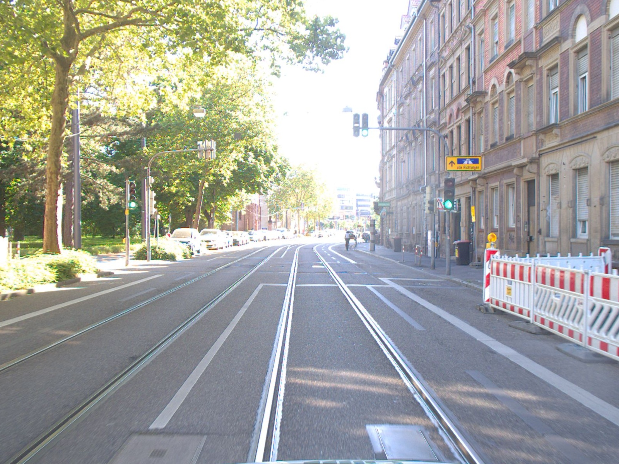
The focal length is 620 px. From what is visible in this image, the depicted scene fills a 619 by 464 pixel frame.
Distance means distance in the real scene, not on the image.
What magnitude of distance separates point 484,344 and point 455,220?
2519 cm

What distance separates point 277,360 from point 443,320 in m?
4.32

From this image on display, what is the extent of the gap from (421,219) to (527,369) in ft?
115

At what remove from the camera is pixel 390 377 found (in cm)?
659

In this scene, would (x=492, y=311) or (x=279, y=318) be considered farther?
(x=492, y=311)

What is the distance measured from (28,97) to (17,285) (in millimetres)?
11257

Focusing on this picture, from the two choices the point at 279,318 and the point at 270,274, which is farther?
the point at 270,274

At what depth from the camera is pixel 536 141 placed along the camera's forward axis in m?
20.8

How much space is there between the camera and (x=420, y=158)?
41576 millimetres

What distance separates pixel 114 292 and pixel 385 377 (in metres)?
10.7

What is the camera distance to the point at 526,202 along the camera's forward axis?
21972mm

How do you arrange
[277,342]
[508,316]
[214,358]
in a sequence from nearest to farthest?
[214,358] < [277,342] < [508,316]

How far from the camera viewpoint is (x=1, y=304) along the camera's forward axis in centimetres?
1347

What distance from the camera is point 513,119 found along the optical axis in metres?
23.6

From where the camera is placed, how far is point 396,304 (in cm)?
1313

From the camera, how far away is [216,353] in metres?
7.89

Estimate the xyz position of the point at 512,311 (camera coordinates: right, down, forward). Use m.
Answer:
(3.64, 1.36, 11.14)

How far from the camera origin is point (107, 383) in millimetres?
6361

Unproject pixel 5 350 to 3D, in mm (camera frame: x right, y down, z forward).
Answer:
(-3945, 1466, 8187)

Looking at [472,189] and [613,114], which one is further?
[472,189]

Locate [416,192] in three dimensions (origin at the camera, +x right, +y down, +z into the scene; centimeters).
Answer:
(714, -252, 4158)

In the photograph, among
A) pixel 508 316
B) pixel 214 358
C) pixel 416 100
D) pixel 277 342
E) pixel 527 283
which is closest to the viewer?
pixel 214 358

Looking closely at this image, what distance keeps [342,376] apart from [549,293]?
448cm
